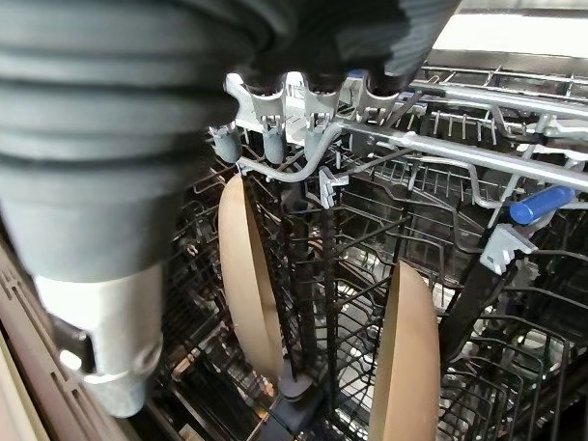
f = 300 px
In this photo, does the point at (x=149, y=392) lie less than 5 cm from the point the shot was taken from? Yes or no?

No.

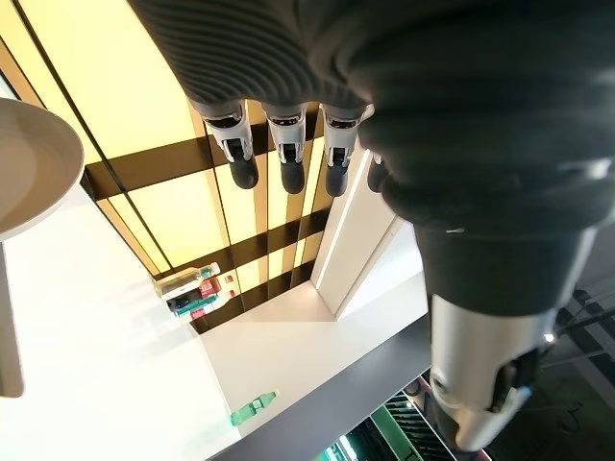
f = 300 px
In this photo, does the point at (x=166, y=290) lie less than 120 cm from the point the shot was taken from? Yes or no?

Yes.

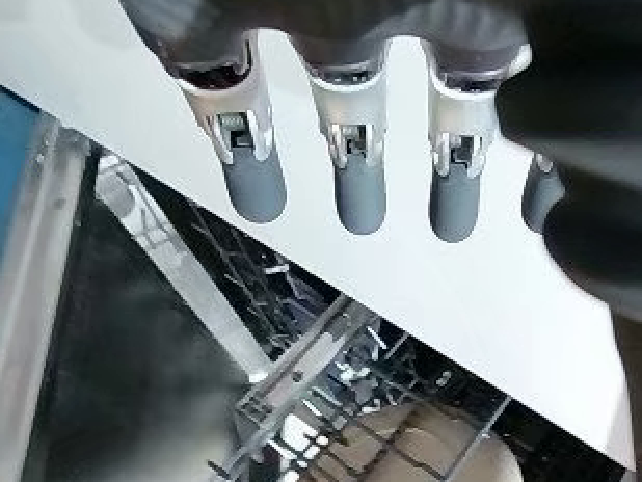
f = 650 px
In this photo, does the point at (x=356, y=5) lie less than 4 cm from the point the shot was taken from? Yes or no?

No.

